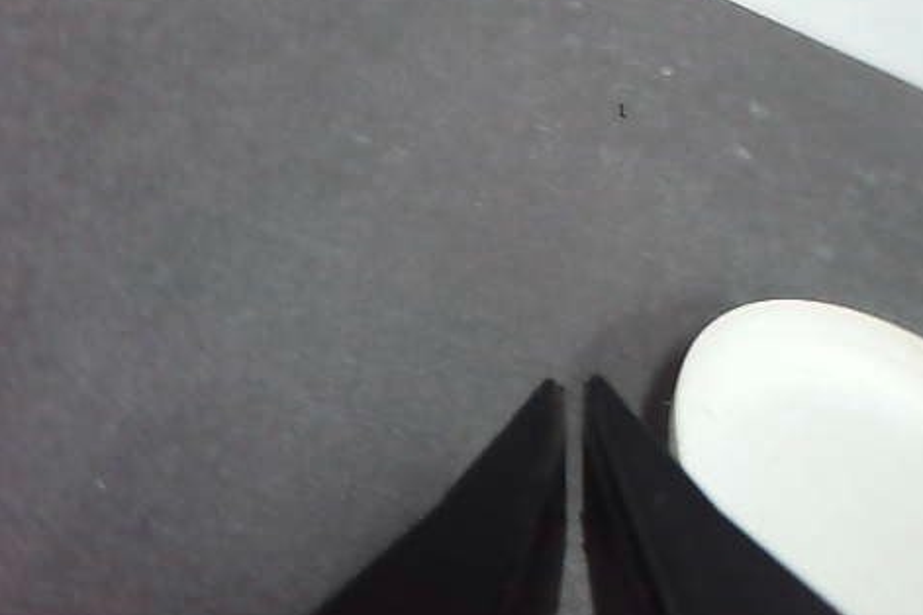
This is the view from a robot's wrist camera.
Question: What's the horizontal offset of the white plate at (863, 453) from the tool tip in this view?
(a) right 106 mm
(b) left 106 mm
Answer: a

Question: Along the gripper's axis, how far is the white plate ahead of the jaws?
(a) 753 mm
(b) 361 mm
(c) 83 mm
(d) 173 mm
Answer: d

Question: vertical offset of the white plate from the tool axis in the end effector's frame?
(a) down 138 mm
(b) up 138 mm
Answer: a

